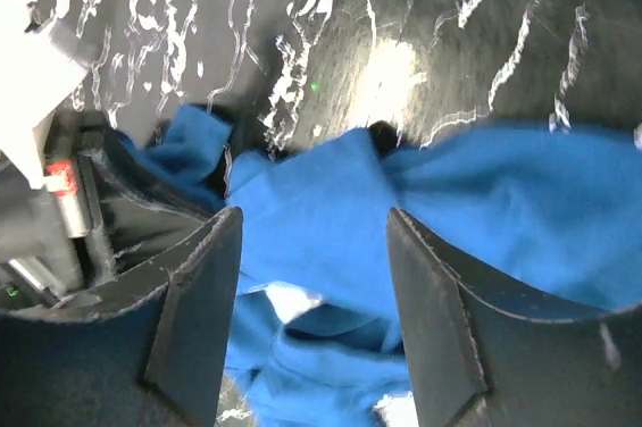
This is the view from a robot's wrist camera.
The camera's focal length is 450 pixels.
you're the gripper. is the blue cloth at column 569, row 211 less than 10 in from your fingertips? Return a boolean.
True

